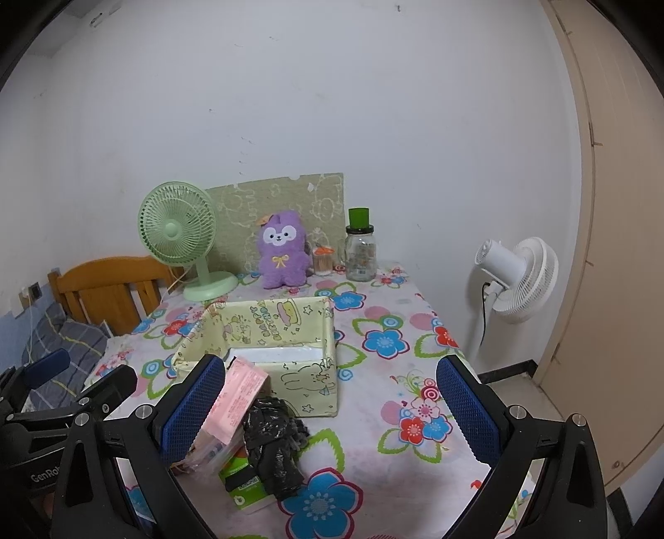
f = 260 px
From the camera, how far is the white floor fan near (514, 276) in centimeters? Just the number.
61.3
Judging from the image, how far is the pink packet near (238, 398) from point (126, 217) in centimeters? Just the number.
86.5
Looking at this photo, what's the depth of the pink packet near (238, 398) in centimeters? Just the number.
22.9
